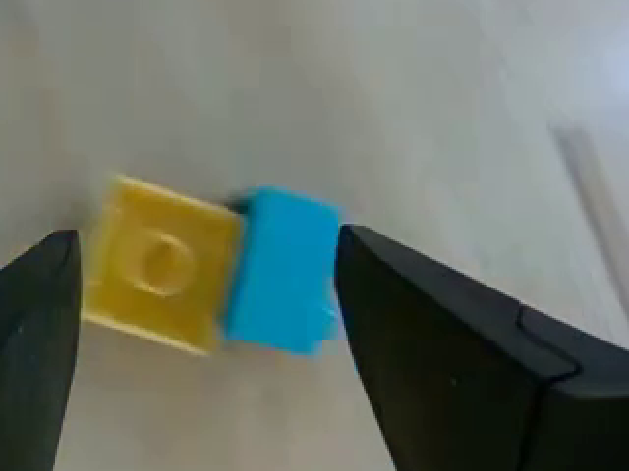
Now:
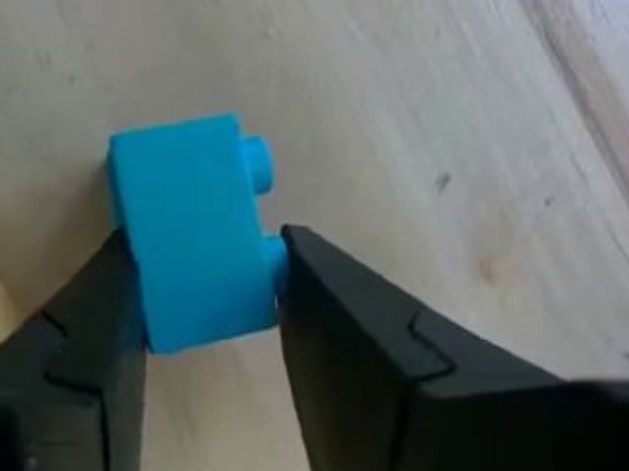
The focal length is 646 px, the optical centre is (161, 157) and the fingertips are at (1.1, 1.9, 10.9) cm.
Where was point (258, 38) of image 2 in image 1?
[360, 130]
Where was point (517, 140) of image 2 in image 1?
[544, 244]
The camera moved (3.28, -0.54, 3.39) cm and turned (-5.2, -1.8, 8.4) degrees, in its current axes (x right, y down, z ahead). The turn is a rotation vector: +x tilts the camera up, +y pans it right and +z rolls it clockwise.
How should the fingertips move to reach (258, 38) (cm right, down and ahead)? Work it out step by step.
Match in image 1: (360, 130)
Lens distortion: small
With the camera's turn undone = (360, 130) rotated by (5.2, 1.8, -8.4) degrees = (374, 40)
Shift in x = 374 - 258 = 116 px
Pixels from centre = 374 - 161 = 213 px
Depth = (focal length * move right - pixels from centre * move ahead) / shift = (646 * 3.28 - 213 * 3.39) / 116 = (2118.88 - 722.07) / 116 = 1396.81 / 116 = 12.0 cm
Right of the camera = (x - centre x) * depth / focal length = (258 - 161) * 12.0 / 646 = 1.8 cm
Down from the camera = (y - centre y) * depth / focal length = (38 - 157) * 12.0 / 646 = -2.2 cm
From the fingertips = (right, down, depth) - fingertips = (1.8, -2.2, 12.0) - (1.1, 1.9, 10.9) = (0.7, -4.1, 1.1) cm
Between the fingers? no
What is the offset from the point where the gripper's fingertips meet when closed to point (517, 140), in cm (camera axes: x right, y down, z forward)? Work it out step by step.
Match in image 1: (544, 244)
Lens distortion: small
With the camera's turn undone = (544, 244) rotated by (5.2, 1.8, -8.4) degrees = (575, 127)
Shift in x = 575 - 517 = 58 px
Pixels from centre = 575 - 161 = 414 px
Depth = (focal length * move right - pixels from centre * move ahead) / shift = (646 * 3.28 - 414 * 3.39) / 58 = (2118.88 - 1403.46) / 58 = 715.42 / 58 = 12.3 cm
Right of the camera = (x - centre x) * depth / focal length = (517 - 161) * 12.3 / 646 = 6.8 cm
Down from the camera = (y - centre y) * depth / focal length = (140 - 157) * 12.3 / 646 = -0.3 cm
From the fingertips = (right, down, depth) - fingertips = (6.8, -0.3, 12.3) - (1.1, 1.9, 10.9) = (5.7, -2.2, 1.4) cm
Between the fingers? no
